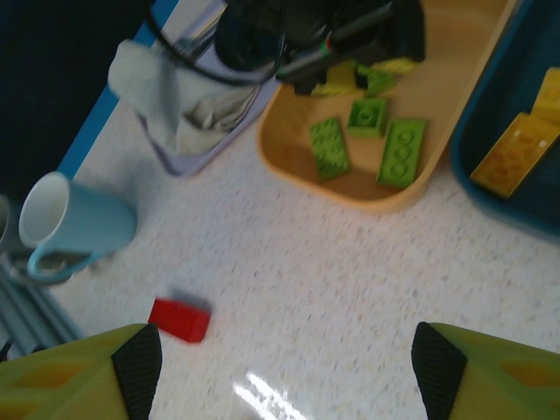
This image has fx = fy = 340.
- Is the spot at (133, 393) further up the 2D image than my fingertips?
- No.
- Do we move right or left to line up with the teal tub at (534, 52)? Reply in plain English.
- Relative to my fingers, the teal tub at (534, 52) is on my right.
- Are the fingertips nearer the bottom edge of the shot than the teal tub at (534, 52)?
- Yes.
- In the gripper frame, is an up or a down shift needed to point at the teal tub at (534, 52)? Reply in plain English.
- To aim directly at the teal tub at (534, 52), the end effector must shift, in its own frame, up.
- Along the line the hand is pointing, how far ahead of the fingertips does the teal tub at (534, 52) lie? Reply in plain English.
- For the fingertips to be even with the teal tub at (534, 52), the arm must advance 25.6 cm.
